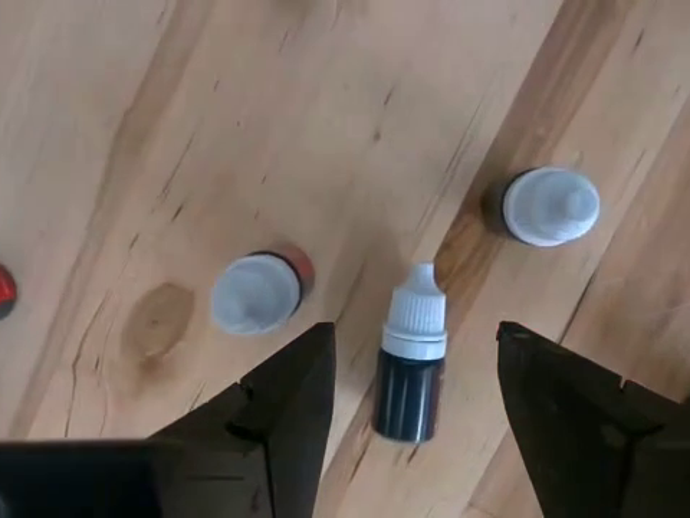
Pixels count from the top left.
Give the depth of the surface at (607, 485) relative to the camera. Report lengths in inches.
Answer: 2.4in.
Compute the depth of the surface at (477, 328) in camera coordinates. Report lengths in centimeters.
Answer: 13.7cm.
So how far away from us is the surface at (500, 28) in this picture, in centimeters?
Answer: 12.8cm.
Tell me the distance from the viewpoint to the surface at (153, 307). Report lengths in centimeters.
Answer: 14.4cm.
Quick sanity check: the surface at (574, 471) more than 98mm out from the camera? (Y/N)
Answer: N.
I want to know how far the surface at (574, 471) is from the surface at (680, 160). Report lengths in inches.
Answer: 4.1in.
